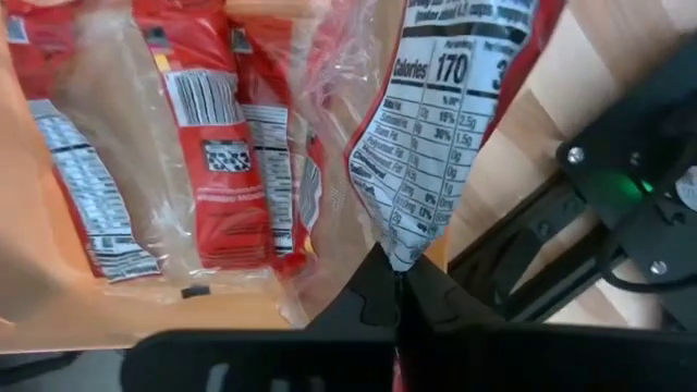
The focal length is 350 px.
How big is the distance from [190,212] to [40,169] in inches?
4.30

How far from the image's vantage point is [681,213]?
0.22 m

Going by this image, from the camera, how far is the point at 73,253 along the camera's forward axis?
0.23 meters

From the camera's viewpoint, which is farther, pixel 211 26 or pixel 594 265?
pixel 594 265

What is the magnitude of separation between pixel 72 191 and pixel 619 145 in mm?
311

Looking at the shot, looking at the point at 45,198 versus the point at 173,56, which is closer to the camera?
the point at 173,56

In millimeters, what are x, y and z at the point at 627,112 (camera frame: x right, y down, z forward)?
(162, -51, 206)

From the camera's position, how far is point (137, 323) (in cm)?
21.1

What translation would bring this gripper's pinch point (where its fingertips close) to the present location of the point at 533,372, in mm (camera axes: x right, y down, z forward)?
(7, -1, -75)

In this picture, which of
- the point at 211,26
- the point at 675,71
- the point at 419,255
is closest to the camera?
the point at 419,255

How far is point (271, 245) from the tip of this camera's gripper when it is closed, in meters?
0.11

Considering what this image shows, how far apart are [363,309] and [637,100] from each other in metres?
0.23

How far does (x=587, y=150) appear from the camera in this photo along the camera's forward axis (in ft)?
0.70

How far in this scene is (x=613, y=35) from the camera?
212 mm

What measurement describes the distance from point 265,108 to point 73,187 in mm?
109

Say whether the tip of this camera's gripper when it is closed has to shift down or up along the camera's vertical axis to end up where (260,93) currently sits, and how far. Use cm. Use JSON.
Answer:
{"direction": "up", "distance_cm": 7.5}

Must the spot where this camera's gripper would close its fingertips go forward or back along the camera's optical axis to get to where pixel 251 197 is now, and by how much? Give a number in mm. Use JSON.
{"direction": "forward", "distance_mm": 80}

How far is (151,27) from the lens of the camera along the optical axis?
156mm

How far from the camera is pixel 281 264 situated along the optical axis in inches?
8.49

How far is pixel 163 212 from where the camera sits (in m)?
0.20

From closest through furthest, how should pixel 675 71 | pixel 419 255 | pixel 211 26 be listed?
pixel 419 255 < pixel 211 26 < pixel 675 71

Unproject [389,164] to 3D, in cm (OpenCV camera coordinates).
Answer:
(0.9, -0.9, 9.0)

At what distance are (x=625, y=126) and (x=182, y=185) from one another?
25.6 centimetres

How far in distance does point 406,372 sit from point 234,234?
0.461ft

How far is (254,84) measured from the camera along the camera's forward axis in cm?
18.4

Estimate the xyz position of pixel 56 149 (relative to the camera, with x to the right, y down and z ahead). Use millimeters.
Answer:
(-150, -25, 175)

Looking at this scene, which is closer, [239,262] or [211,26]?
[211,26]
